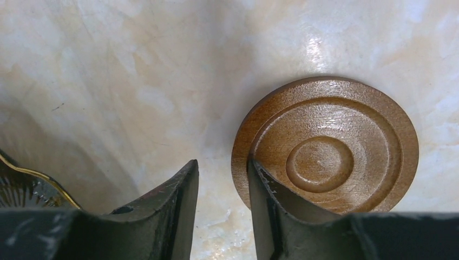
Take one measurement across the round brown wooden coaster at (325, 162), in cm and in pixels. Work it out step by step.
Physical span ≈ 10.7 cm
Opposite edges: (235, 138), (418, 150)
Span in pixels = √((418 − 235)² + (150 − 138)²) = 183 px
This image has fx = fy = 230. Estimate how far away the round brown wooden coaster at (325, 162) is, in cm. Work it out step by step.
Depth = focal length × physical span / span in pixels = 230 × 10.7 / 183 = 13.4 cm
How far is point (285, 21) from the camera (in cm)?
12.6
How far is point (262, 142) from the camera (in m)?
0.146
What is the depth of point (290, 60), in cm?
13.3
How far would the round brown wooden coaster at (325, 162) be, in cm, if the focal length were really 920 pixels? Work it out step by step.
Depth = focal length × physical span / span in pixels = 920 × 10.7 / 183 = 53.8 cm
